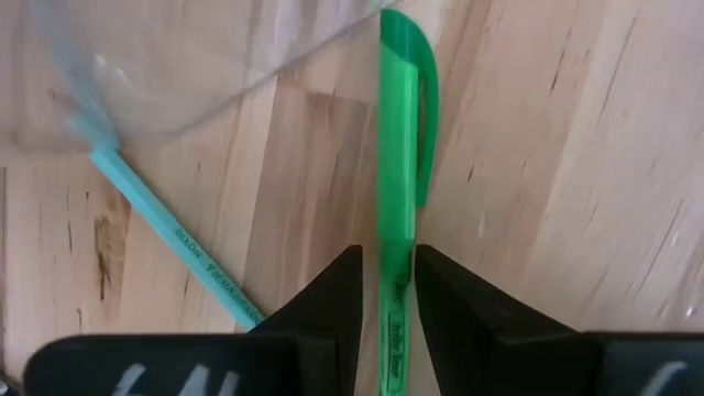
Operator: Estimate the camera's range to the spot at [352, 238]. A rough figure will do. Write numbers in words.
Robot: One hundred seventeen millimetres
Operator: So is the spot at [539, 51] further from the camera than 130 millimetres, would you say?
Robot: No
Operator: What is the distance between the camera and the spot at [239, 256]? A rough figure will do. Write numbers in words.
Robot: One hundred twenty-three millimetres
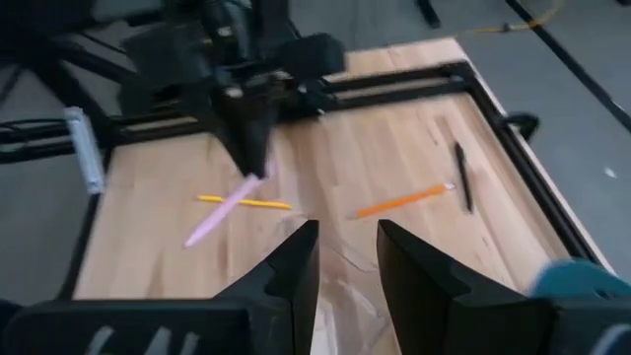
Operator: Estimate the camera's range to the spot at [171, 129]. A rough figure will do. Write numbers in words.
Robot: Six hundred thirty-three millimetres
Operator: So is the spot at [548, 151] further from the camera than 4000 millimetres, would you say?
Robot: No
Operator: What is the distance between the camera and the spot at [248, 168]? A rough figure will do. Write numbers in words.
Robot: Two hundred eighty millimetres
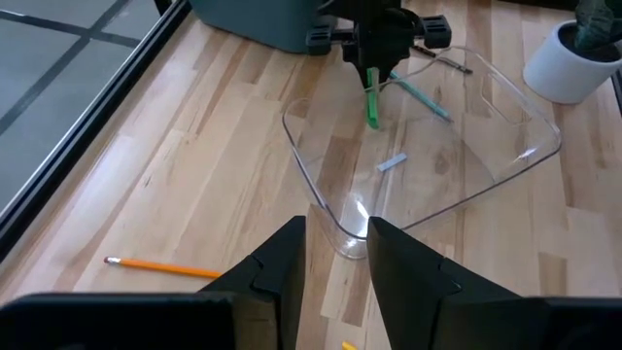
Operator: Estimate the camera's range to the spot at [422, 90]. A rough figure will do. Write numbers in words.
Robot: Four hundred eighty-three millimetres
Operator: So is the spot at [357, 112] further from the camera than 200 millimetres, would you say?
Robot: Yes
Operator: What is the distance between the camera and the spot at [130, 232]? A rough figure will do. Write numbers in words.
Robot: Three hundred seventy-two millimetres
